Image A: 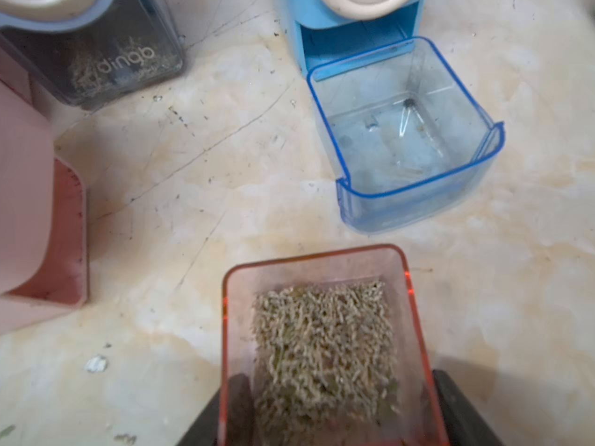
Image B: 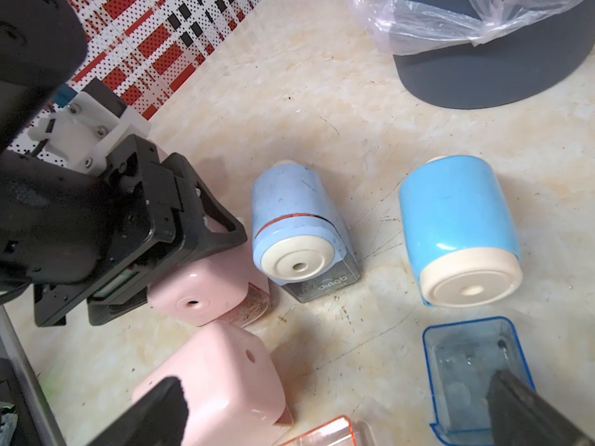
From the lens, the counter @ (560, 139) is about 23cm away.
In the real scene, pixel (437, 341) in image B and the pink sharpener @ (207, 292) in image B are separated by 16cm, point to point.
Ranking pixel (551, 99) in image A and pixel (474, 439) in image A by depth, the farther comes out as pixel (551, 99) in image A.
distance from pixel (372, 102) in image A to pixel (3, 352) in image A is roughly 16cm
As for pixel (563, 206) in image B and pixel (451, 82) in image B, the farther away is pixel (451, 82) in image B.
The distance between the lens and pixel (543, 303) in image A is 10cm.
